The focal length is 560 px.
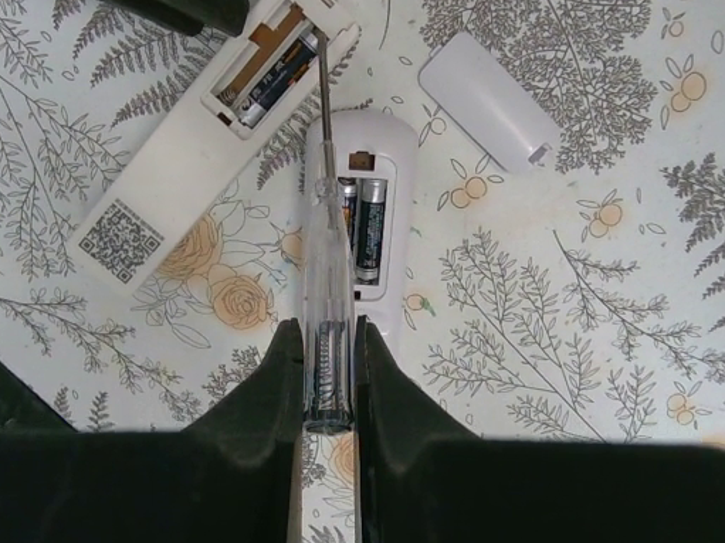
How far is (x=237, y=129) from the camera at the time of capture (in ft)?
0.70

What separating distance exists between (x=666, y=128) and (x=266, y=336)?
0.20 metres

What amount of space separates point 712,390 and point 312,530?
0.22 m

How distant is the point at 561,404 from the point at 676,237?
0.10 m

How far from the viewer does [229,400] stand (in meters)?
0.09

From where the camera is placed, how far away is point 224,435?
0.08 metres

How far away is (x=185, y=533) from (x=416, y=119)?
0.701 feet

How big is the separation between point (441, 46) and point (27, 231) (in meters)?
0.20

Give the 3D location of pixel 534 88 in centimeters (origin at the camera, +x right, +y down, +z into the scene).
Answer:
(7.0, -7.5, 22.9)

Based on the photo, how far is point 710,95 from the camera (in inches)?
9.10

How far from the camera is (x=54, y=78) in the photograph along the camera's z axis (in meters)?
0.22

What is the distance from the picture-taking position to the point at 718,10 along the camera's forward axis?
0.724ft

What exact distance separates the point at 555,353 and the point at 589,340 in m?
0.02

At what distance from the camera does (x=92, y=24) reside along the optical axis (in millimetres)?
218

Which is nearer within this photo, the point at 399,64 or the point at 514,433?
the point at 399,64

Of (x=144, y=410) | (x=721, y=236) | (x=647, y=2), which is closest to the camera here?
(x=647, y=2)

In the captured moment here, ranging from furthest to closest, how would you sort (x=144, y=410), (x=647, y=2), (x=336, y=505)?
1. (x=336, y=505)
2. (x=144, y=410)
3. (x=647, y=2)

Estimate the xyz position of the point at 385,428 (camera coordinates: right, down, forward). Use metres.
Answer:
(0.003, 0.022, 0.080)

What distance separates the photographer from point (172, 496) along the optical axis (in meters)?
0.04

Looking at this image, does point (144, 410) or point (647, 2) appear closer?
point (647, 2)

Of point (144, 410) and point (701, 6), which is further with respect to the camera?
point (144, 410)

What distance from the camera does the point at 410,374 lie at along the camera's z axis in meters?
0.27

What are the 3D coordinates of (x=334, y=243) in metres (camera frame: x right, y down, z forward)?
(-0.007, -0.007, 0.143)
